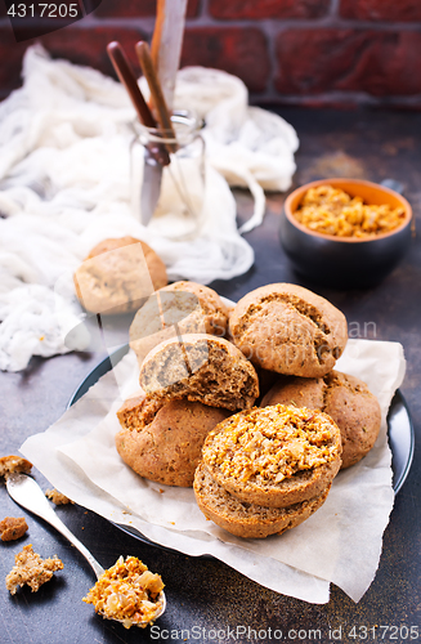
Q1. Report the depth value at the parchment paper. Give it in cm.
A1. 62.3 centimetres

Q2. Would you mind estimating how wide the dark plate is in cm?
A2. 25.1 centimetres

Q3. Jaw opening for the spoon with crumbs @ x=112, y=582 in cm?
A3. 3.6 centimetres

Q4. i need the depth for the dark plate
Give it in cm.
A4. 67.6 centimetres

